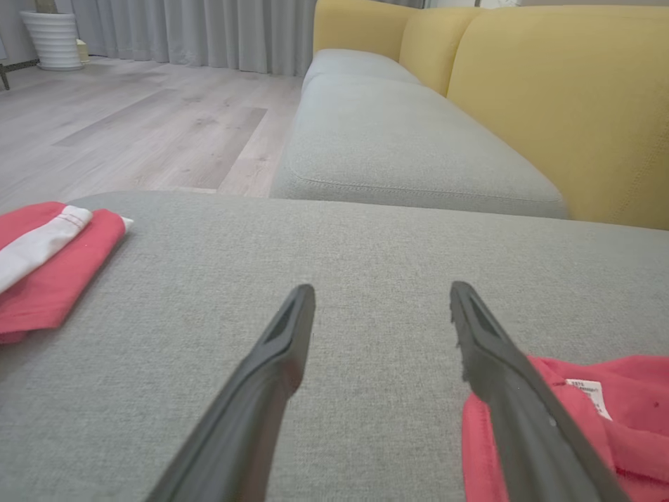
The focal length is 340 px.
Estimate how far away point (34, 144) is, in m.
1.307
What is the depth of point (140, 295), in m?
0.244
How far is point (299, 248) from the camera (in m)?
0.315
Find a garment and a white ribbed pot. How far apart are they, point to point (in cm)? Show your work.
Garment: pixel (16, 264), depth ≈ 21.5 cm
White ribbed pot: pixel (50, 26), depth ≈ 224.7 cm
Gap across the image ≈ 266.6 cm
Depth gap = 224.7 - 21.5 = 203.2 cm
Straight-line distance = √(gap across the image² + depth gap²) = √(266.6² + 203.2²) = 335.2 cm
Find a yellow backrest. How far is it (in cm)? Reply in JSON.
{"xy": [647, 98], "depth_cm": 55.5}
